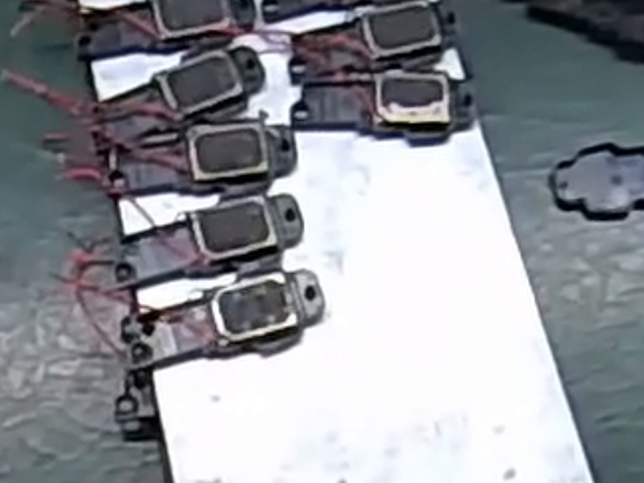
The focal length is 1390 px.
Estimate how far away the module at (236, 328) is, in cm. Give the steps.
Edge pixels: (122, 341), (325, 301)
Real span ≈ 4.1 cm
Span in pixels = sqrt((325 - 122)^2 + (341 - 301)^2) = 207 px
Distance = focal length * real span / span in pixels = 1390 * 4.1 / 207 = 27.5 cm
